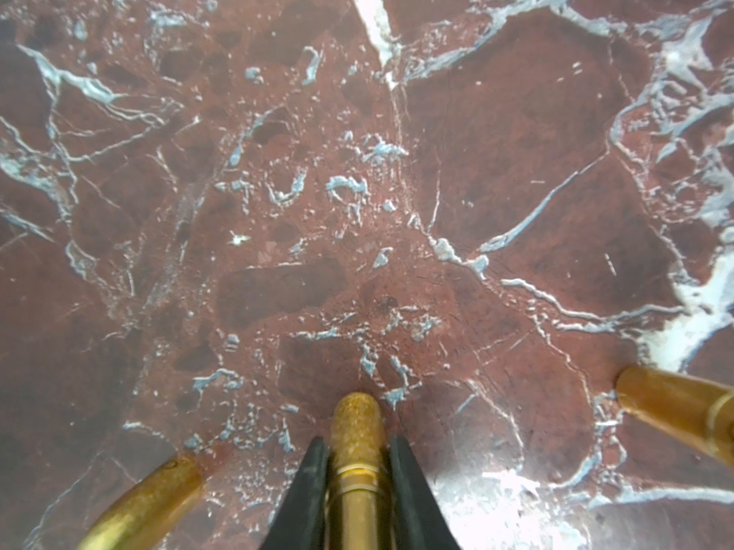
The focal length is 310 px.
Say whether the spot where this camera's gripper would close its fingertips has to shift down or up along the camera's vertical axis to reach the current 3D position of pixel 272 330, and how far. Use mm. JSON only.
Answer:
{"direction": "up", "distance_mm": 29}

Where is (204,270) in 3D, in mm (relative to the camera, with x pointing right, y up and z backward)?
(-67, 2, -125)

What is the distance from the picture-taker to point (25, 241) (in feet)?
0.43

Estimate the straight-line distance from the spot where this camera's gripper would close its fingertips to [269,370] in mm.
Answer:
46

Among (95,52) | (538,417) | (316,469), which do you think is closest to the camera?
(316,469)

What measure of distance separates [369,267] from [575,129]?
9.5cm

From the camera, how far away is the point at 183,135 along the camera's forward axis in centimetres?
13.0

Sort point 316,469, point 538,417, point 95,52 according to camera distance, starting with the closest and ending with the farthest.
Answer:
point 316,469 → point 538,417 → point 95,52

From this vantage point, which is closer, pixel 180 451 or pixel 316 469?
pixel 316 469

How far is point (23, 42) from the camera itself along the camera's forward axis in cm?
13.7

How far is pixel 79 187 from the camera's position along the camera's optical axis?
13.1 cm

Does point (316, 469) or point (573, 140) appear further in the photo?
point (573, 140)

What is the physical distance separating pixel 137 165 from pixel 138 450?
111mm

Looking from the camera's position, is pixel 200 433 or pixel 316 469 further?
pixel 200 433

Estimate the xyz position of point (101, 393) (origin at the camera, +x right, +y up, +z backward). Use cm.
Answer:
(-11.0, -4.6, -12.4)

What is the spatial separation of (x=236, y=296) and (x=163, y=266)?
0.03 metres

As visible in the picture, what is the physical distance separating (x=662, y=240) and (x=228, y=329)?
0.17 metres

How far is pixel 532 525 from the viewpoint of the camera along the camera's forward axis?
113 mm

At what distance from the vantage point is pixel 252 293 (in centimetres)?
12.4

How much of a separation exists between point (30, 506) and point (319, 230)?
0.16 meters

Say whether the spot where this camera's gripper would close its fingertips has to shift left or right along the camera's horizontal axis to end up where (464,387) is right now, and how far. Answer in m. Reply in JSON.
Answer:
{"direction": "right", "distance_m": 0.039}

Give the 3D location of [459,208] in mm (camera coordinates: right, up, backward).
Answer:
(36, 24, -122)

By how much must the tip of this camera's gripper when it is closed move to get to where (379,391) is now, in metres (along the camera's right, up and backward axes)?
(0.008, 0.008, -0.023)

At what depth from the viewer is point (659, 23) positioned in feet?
0.41

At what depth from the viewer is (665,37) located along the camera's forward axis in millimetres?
123

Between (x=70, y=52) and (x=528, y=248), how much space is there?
0.708ft

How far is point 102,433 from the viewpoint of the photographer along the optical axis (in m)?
0.12
